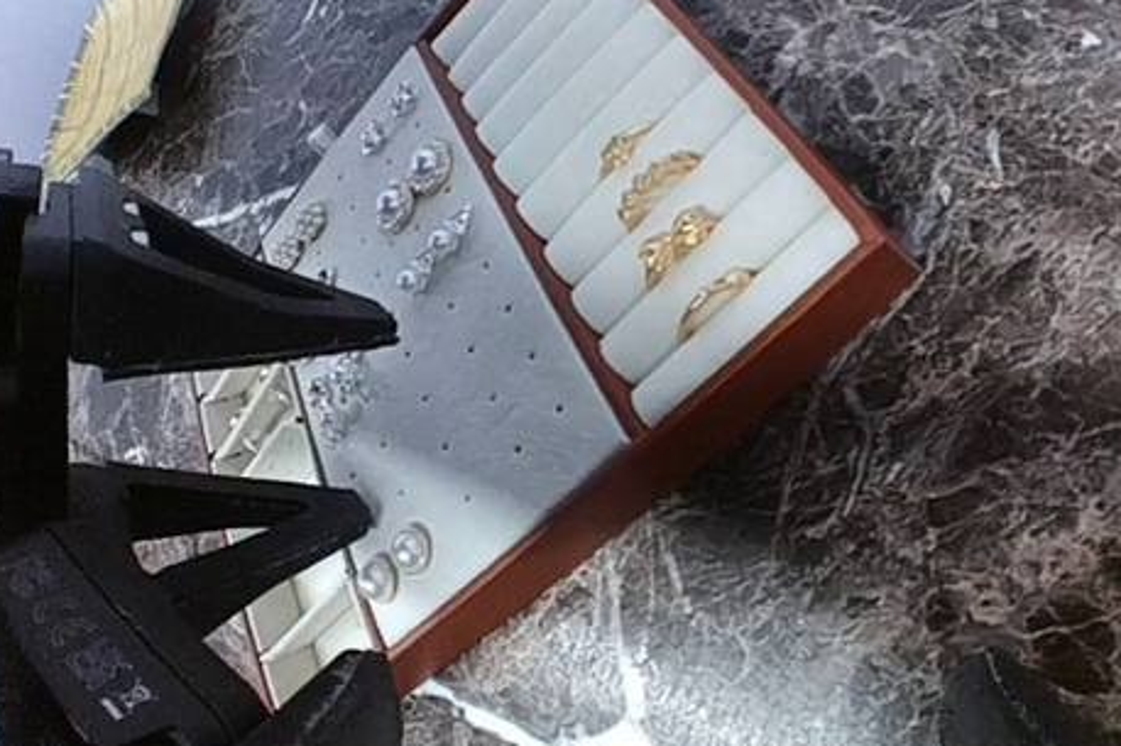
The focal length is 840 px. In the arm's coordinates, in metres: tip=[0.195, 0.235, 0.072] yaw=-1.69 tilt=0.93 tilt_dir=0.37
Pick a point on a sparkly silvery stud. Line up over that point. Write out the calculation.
Sparkly silvery stud: at (409, 549)
Spot straight below the gripper: (857, 647)
Offset right in the image ≈ -0.097 m
Offset up in the image ≈ 0.019 m
Image right, in the arm's axes = (cos(yaw), sin(yaw)) = (cos(-1.69), sin(-1.69)) = (-0.119, -0.993)
Image up, in the arm's axes = (-sin(yaw), cos(yaw)) = (0.993, -0.119)
Move = offset right × image right + offset up × image up = -0.097 × (-0.119, -0.993) + 0.019 × (0.993, -0.119) = (0.030, 0.094) m
Target = tip + move = (0.195, 0.235) + (0.030, 0.094) = (0.225, 0.329) m
Length of the move = √(0.030² + 0.094²) = 0.099 m
Lined up to begin with (within 0.02 m)? 0.099 ≥ 0.02, so no
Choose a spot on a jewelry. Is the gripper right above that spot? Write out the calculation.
Jewelry: at (676, 165)
Spot straight below the gripper: (857, 647)
Offset right in the image ≈ -0.026 m
Offset up in the image ≈ 0.097 m
Image right, in the arm's axes = (cos(yaw), sin(yaw)) = (cos(-1.69), sin(-1.69)) = (-0.119, -0.993)
Image up, in the arm's axes = (-sin(yaw), cos(yaw)) = (0.993, -0.119)
Move = offset right × image right + offset up × image up = -0.026 × (-0.119, -0.993) + 0.097 × (0.993, -0.119) = (0.099, 0.014) m
Target = tip + move = (0.195, 0.235) + (0.099, 0.014) = (0.294, 0.249) m
Length of the move = √(0.099² + 0.014²) = 0.100 m
Lined up (within 0.02 m)? 0.100 ≥ 0.02, so no
